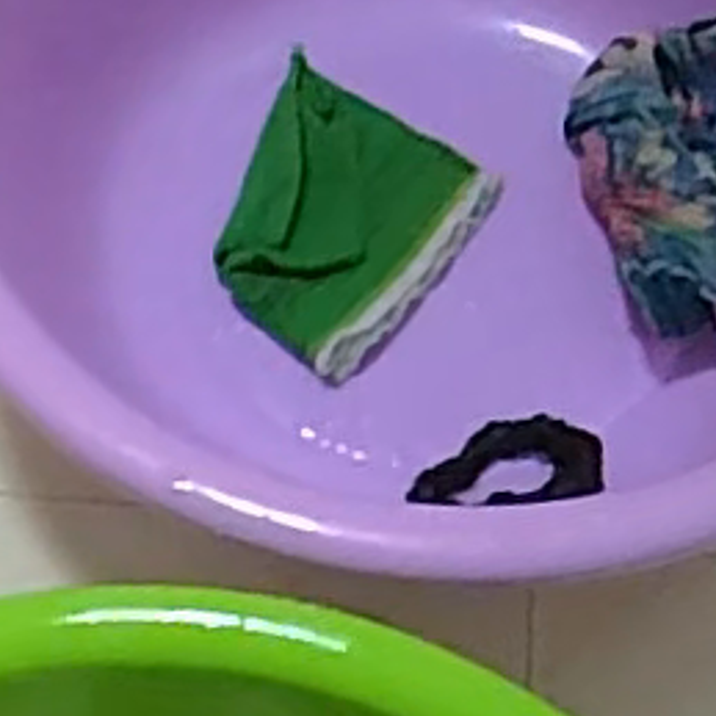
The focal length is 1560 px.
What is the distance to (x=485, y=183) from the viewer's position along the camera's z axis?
0.725 meters

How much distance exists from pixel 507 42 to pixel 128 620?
37.7 cm

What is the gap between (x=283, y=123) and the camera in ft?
2.461

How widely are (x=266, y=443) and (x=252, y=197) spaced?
0.388ft

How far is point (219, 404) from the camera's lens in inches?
27.59

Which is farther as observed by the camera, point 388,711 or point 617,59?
point 617,59

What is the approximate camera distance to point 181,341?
2.334ft

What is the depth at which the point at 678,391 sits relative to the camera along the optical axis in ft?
2.248

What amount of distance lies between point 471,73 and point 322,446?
0.201 meters

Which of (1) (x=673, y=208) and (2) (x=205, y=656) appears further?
(1) (x=673, y=208)

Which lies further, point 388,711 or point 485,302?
point 485,302

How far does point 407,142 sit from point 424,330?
3.96 inches

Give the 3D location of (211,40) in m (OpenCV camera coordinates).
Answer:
(-0.070, -0.151, 0.738)

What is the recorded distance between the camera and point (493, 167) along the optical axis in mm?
757

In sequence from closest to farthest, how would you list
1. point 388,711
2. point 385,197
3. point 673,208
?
point 388,711, point 673,208, point 385,197

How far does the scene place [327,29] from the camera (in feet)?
2.481

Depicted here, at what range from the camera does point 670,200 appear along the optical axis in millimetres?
662

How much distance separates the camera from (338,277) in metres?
0.698

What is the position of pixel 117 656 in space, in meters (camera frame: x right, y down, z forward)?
(-0.074, 0.092, 0.485)

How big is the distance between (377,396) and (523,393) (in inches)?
2.55

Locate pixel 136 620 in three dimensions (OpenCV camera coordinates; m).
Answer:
(-0.069, 0.081, 0.487)

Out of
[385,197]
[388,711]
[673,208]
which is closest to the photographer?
[388,711]

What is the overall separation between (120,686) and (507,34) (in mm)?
390
